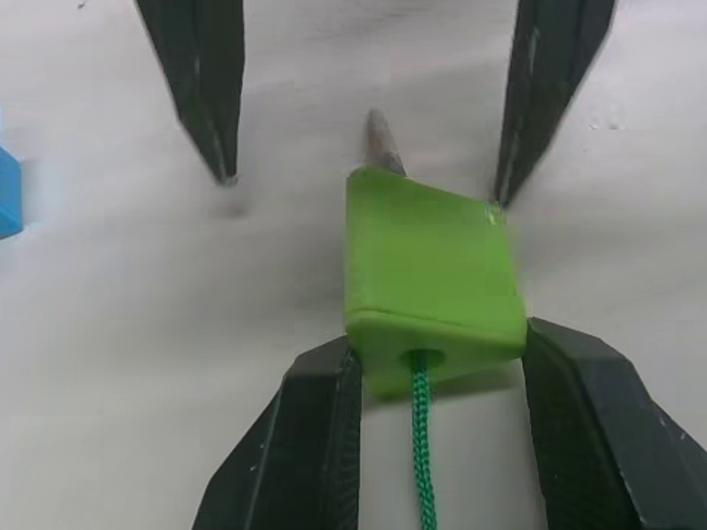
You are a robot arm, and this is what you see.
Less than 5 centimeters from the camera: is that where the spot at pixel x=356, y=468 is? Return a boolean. false
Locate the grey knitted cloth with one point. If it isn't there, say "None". None
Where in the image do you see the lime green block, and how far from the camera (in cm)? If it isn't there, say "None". x=433, y=279, 9.4 centimeters
